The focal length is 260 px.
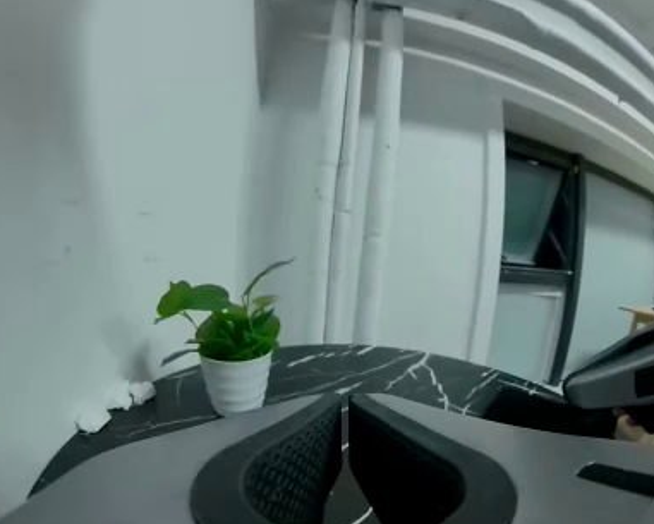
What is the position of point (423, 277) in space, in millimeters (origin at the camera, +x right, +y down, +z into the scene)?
(390, 62, 1013)

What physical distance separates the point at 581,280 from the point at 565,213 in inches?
18.68

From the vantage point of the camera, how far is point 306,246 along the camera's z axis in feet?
3.224

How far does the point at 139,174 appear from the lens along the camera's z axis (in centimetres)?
35.9

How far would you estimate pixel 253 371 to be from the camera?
12.76 inches

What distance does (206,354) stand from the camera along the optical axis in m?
0.315

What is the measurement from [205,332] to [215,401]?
10.1 centimetres

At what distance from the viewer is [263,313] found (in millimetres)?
356

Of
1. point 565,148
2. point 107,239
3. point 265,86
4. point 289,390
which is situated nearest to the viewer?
point 107,239

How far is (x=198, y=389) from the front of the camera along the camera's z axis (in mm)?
388

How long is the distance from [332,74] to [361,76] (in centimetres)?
10.2

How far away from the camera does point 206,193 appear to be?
2.024 feet

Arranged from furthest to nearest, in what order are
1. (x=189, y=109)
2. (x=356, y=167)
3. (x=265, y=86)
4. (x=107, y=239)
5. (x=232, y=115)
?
(x=265, y=86) → (x=356, y=167) → (x=232, y=115) → (x=189, y=109) → (x=107, y=239)

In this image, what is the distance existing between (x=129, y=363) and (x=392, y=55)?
115.3 centimetres

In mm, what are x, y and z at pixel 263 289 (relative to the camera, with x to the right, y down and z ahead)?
(-245, 105, 983)

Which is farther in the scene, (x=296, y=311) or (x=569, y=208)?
(x=569, y=208)

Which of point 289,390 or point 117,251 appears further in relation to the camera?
point 289,390

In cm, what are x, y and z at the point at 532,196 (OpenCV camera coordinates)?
(136.4, -44.7, 142.4)

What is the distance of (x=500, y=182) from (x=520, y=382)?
0.927 meters

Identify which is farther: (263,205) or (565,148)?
(565,148)

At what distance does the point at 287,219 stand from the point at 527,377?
1.897 metres

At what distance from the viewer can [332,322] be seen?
0.834m

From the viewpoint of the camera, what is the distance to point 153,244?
42.0cm
